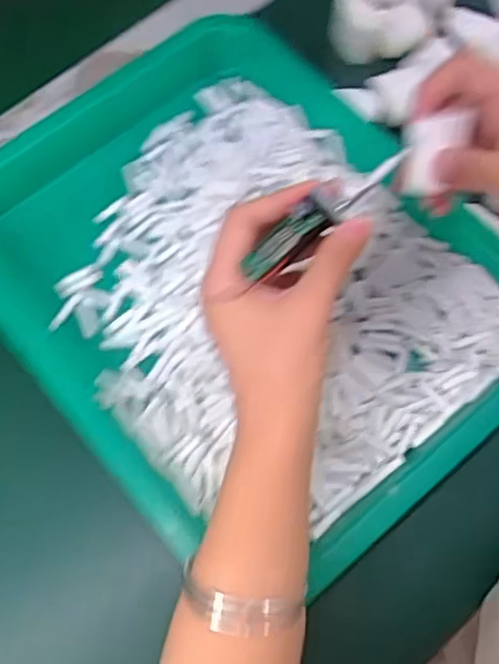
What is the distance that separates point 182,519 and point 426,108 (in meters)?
0.249

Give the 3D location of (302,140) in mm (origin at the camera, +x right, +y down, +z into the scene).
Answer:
(36, -130, 447)

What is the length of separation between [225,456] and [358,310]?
0.123 meters

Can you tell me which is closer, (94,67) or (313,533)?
(313,533)

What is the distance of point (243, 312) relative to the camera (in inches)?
11.65

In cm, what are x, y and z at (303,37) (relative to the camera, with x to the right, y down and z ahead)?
(3.9, -21.3, 47.7)

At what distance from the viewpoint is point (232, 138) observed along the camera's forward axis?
0.456m

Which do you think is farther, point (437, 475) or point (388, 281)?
point (388, 281)

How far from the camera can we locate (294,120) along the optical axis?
0.452 metres

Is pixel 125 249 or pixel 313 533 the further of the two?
pixel 125 249

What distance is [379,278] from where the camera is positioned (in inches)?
16.22

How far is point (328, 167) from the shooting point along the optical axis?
0.445m

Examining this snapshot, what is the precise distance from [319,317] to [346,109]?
215mm

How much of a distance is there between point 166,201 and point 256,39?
0.459ft

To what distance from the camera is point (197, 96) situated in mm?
469

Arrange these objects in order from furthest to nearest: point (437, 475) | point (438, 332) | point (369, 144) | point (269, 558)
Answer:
point (369, 144)
point (438, 332)
point (437, 475)
point (269, 558)

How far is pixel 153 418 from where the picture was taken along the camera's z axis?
0.373 meters

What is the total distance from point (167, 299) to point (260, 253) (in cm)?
12.3

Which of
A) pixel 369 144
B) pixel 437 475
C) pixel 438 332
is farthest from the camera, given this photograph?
pixel 369 144

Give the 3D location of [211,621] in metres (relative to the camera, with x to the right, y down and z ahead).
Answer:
(-0.017, 0.127, 0.277)

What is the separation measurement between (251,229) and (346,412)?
123 mm

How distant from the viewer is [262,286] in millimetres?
299

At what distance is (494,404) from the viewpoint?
0.364 metres
